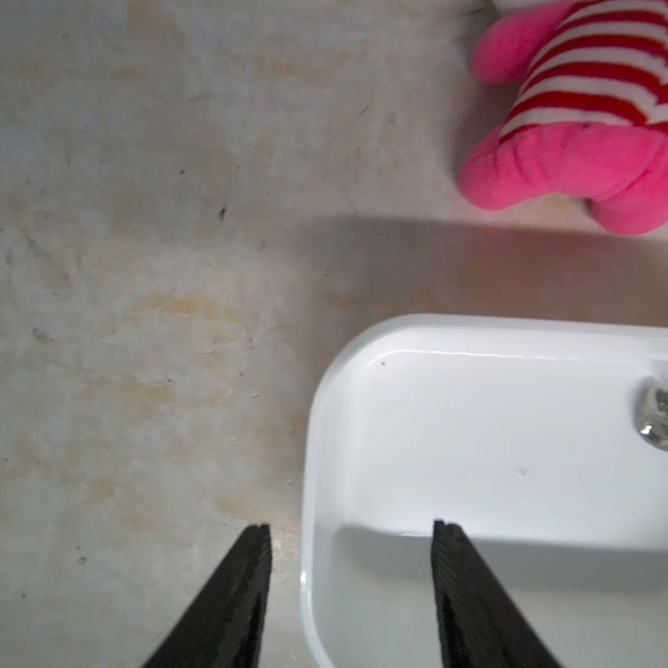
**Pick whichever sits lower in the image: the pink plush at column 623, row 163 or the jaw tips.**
The jaw tips

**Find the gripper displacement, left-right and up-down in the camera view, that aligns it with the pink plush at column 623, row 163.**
Right: 10.7 cm; up: 7.2 cm

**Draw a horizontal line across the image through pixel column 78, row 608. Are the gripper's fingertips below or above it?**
Above

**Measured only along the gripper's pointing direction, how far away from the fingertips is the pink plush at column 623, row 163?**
10.5 cm

